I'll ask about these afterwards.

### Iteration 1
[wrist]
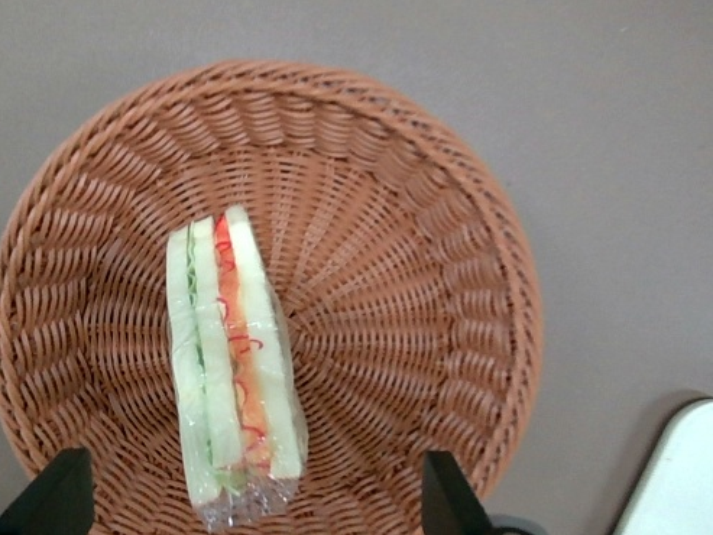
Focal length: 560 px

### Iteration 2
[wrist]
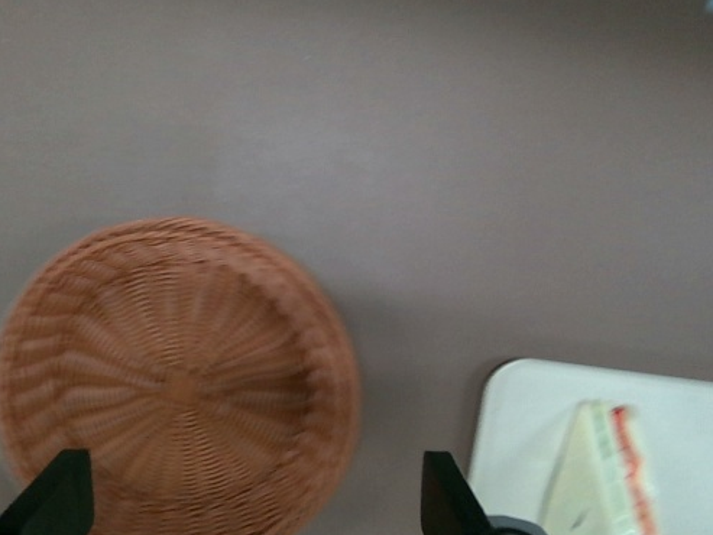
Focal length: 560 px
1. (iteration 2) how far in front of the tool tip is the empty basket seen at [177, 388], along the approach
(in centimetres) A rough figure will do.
32 centimetres
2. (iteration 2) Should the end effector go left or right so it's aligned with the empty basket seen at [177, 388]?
left
